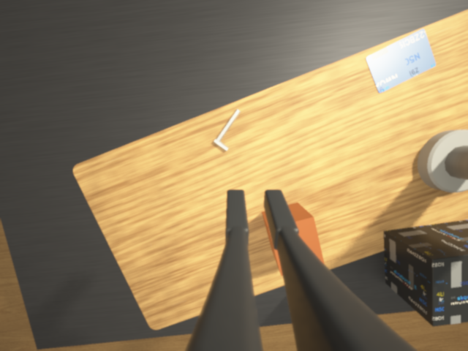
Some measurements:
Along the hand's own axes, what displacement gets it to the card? right by 228 millimeters, then up by 64 millimeters, then forward by 260 millimeters
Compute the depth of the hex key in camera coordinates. 311 millimeters
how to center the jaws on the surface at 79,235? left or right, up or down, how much left by 248 millimeters, then down by 180 millimeters
